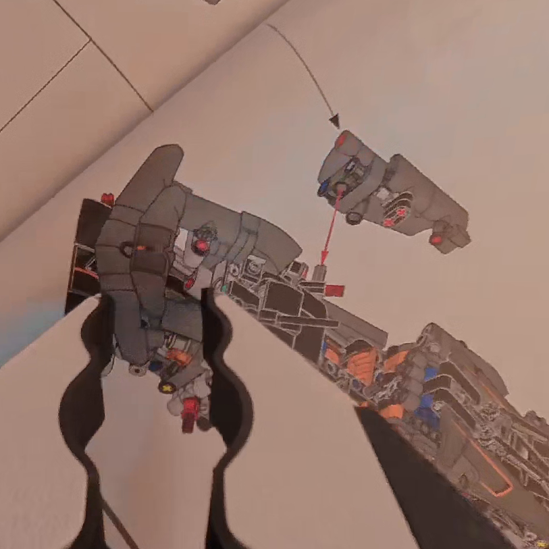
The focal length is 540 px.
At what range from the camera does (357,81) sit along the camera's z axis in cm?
16.4

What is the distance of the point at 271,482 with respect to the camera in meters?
0.077

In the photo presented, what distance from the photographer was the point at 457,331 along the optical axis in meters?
0.180

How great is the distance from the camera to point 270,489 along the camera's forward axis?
0.077 meters

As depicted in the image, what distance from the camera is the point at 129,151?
0.510 ft

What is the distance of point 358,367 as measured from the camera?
0.168 m

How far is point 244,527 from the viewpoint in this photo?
0.069 meters

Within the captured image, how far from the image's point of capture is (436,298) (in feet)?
0.581
